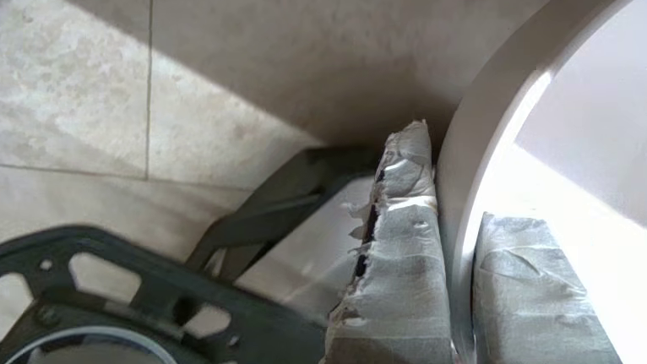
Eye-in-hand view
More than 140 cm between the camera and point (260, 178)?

No.

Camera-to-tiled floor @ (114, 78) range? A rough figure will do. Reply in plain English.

69 cm from the camera.

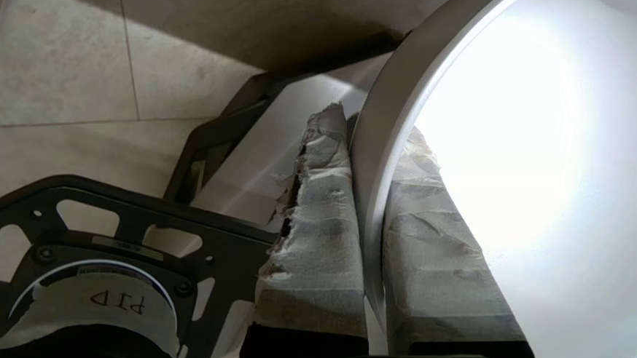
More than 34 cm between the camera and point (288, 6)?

Yes.

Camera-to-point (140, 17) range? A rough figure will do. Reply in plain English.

72 cm from the camera.

